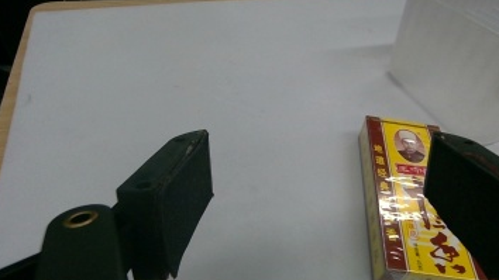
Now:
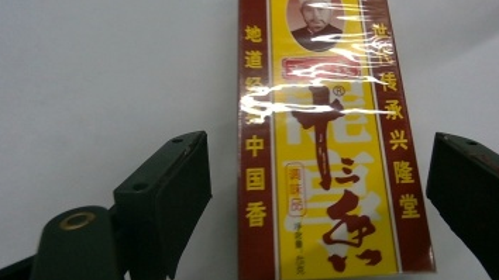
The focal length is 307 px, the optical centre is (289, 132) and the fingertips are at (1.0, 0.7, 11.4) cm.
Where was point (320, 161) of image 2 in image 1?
[422, 215]
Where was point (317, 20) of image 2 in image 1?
[410, 147]
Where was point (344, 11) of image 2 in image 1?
[424, 146]
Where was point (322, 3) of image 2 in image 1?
[412, 140]
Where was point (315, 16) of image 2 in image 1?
[409, 145]
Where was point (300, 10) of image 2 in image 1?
[401, 142]
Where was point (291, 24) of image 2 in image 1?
[397, 147]
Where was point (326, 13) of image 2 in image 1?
[414, 145]
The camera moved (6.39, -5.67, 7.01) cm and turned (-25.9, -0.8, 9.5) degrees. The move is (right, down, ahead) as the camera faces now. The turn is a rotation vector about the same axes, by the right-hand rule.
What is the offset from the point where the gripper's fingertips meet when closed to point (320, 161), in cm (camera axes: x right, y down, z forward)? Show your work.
Same point in image 1: (422, 215)
Lens distortion: small
Without the rotation = (422, 215) rotated by (25.9, 0.8, -9.5) degrees = (427, 51)
Shift in y = 51 − 161 = -110 px
Pixels from centre = 51 − 132 = -81 px
Depth = (focal length × move down − pixels from centre × move ahead) ÷ shift = (307 × (-5.67) − (-81) × 7.01) ÷ (-110) = (-1740.69 − (-567.81)) ÷ (-110) = -1172.88 ÷ (-110) = 10.7 cm
Right of the camera = (x − centre x) × depth ÷ focal length = (320 − 289) × 10.7 ÷ 307 = 1.1 cm
Down from the camera = (y − centre y) × depth ÷ focal length = (161 − 132) × 10.7 ÷ 307 = 1.0 cm
Offset = (right, down, depth) − fingertips = (1.1, 1.0, 10.7) − (1.0, 0.7, 11.4) = (0.1, 0.3, -0.7) cm
Between the fingers? yes
